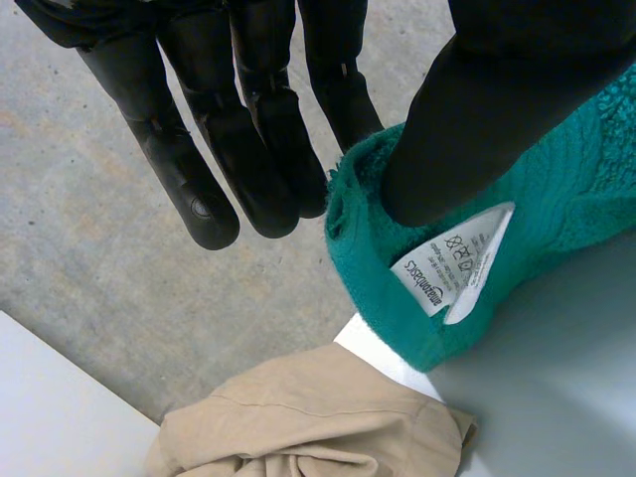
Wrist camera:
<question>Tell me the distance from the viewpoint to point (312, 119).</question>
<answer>62 cm</answer>
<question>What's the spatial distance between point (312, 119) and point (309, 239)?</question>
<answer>19 cm</answer>
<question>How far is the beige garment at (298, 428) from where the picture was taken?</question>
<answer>29 cm</answer>
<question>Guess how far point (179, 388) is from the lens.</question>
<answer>61 cm</answer>
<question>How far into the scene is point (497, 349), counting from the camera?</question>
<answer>30 cm</answer>
